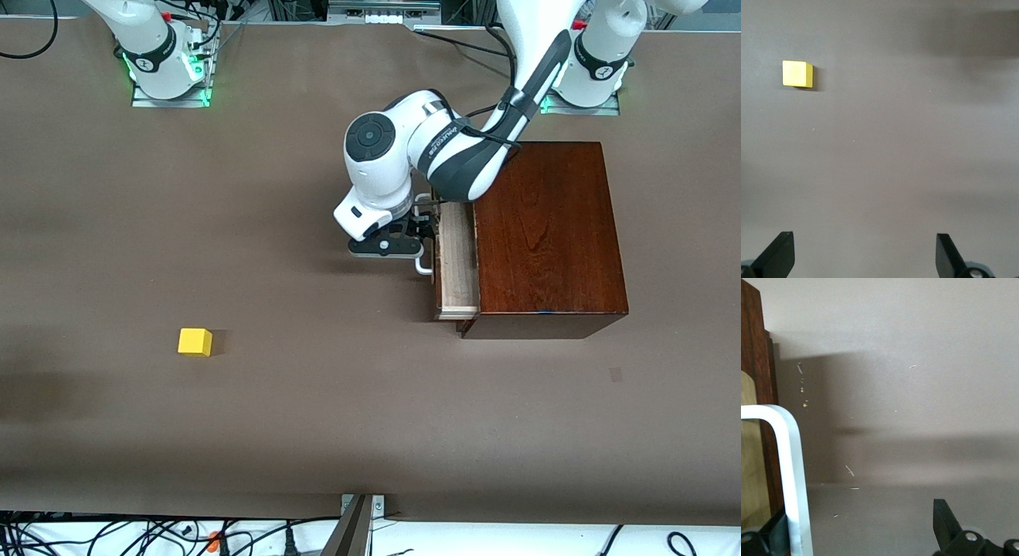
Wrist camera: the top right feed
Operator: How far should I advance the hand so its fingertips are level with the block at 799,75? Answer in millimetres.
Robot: approx. 364 millimetres
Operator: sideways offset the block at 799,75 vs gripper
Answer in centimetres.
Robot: left by 16.2 centimetres
